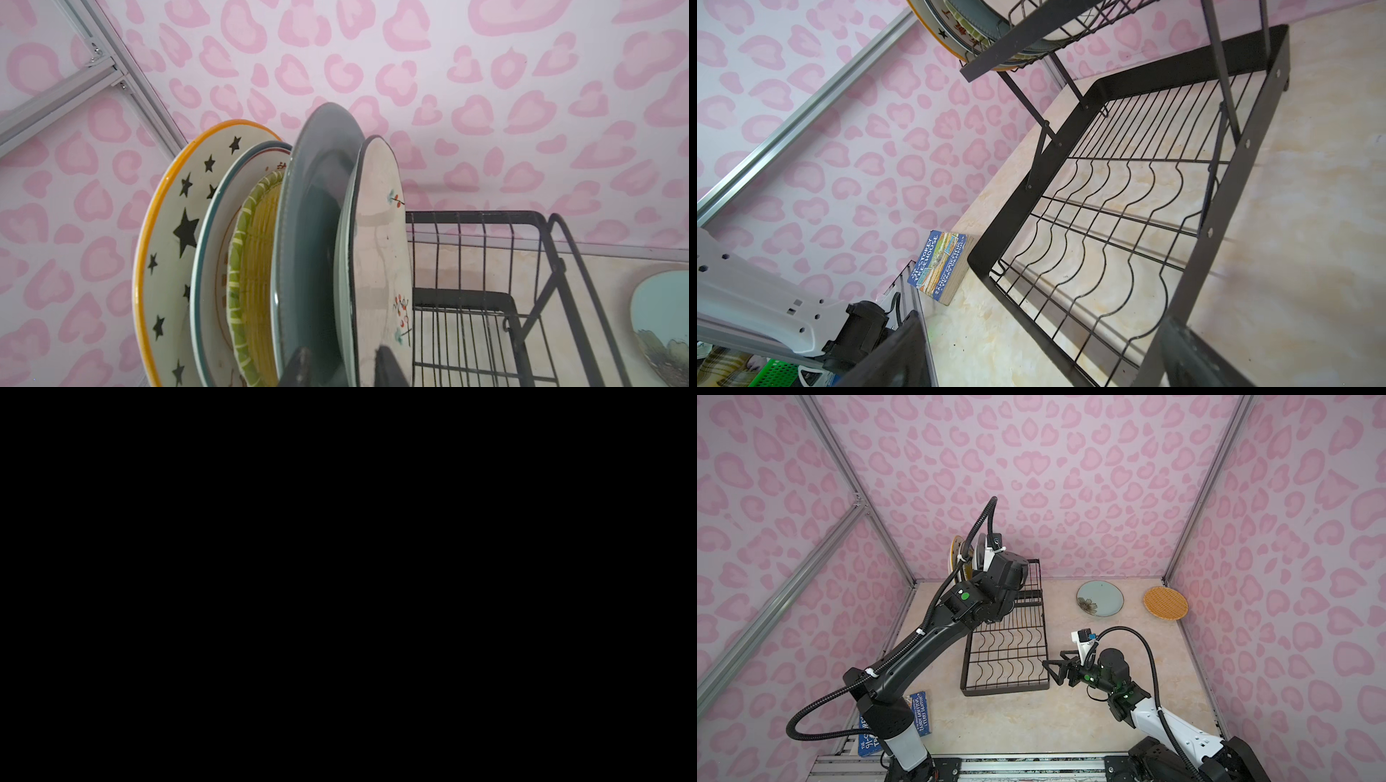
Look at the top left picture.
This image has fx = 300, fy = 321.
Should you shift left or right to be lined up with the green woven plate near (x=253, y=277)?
left
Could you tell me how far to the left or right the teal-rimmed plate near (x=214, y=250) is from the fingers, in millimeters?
left by 69
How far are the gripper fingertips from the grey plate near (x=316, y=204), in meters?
0.079
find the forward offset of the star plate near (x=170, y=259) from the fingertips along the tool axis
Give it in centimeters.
6.8
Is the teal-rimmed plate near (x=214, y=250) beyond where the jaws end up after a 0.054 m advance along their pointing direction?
Yes
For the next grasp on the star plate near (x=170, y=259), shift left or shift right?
left
